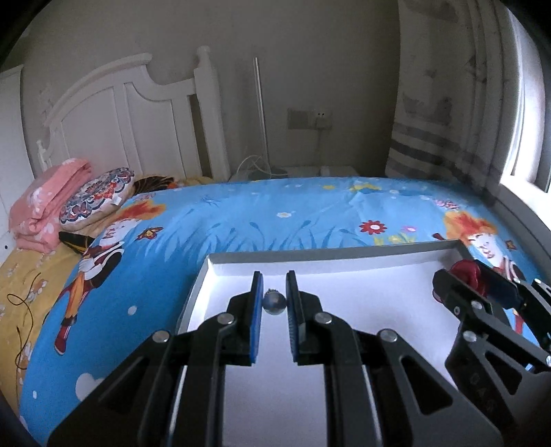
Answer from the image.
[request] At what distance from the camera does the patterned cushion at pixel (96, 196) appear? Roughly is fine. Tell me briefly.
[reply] About 52 centimeters from the camera.
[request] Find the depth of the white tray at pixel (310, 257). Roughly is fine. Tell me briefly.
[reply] The depth is 20 centimeters.
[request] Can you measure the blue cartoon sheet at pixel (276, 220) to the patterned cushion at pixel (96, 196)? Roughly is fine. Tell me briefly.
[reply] Just about 65 centimeters.
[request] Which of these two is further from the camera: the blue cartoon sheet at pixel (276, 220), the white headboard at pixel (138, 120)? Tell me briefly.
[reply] The white headboard is the farther one.
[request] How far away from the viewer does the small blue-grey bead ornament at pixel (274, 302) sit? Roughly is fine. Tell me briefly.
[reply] I'd estimate 11 centimeters.
